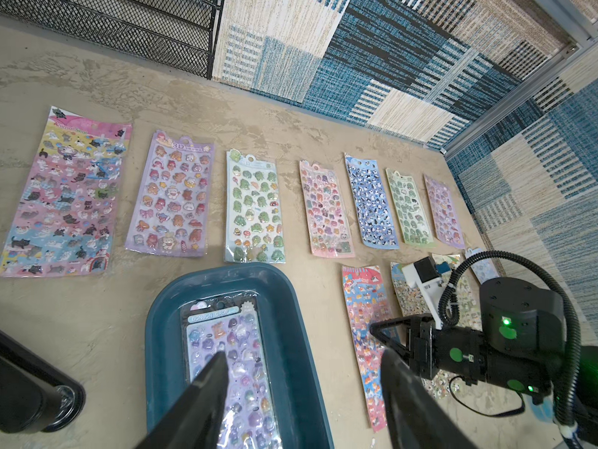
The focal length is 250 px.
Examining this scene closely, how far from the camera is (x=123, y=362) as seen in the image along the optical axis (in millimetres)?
280

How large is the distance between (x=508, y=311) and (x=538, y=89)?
0.705 meters

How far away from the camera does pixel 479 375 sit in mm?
299

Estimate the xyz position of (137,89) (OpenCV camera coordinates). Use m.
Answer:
(-0.275, -0.216, 0.432)

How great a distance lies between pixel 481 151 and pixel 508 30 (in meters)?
0.313

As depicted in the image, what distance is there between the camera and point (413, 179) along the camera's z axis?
664 mm

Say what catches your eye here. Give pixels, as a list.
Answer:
- dark teal storage box (161, 350)

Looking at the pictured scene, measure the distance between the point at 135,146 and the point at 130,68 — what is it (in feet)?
0.539

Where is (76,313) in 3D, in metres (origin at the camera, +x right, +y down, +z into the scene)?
(-0.240, 0.090, 0.281)

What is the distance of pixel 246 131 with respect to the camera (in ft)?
1.621

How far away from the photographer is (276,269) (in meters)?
0.327

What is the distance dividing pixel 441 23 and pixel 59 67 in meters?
0.696

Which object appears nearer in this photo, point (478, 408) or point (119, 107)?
point (119, 107)

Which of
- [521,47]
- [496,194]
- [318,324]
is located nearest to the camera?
[318,324]

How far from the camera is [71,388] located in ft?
0.824

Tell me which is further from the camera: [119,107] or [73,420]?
[119,107]

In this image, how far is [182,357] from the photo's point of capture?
0.990 ft

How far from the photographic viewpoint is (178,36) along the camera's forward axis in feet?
1.451
